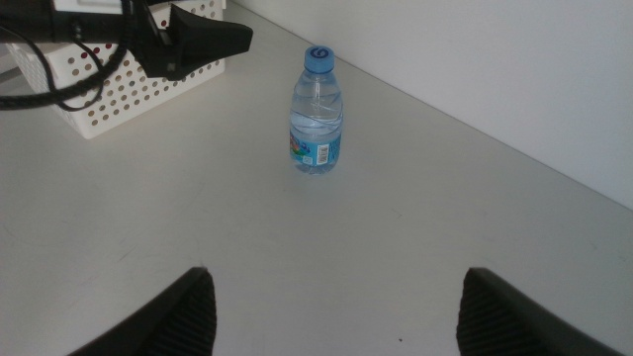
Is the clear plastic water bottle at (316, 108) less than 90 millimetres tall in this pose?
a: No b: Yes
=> a
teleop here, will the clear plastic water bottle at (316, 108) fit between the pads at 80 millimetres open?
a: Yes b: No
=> a
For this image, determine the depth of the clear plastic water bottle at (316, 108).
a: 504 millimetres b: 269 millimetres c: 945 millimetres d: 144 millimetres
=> a
